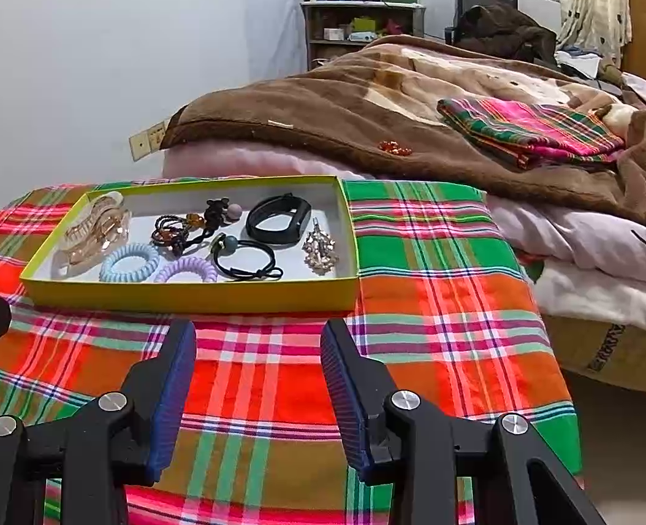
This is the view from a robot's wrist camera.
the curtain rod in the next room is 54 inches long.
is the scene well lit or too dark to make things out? well lit
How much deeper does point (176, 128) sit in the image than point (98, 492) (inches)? The range offset of point (176, 128) beyond point (98, 492) is 20.5 inches.
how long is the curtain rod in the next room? 54 inches
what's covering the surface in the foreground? it's covered with a bright plaid cloth in red, green, orange and white.
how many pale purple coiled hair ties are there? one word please one
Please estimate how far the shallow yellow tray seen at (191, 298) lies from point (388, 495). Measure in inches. In the real scene, the shallow yellow tray seen at (191, 298) and point (388, 495) are separated by 7.2 inches, point to point.
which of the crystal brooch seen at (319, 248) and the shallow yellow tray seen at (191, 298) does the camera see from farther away In this photo, of the crystal brooch seen at (319, 248) and the shallow yellow tray seen at (191, 298), the more distant one is the crystal brooch.
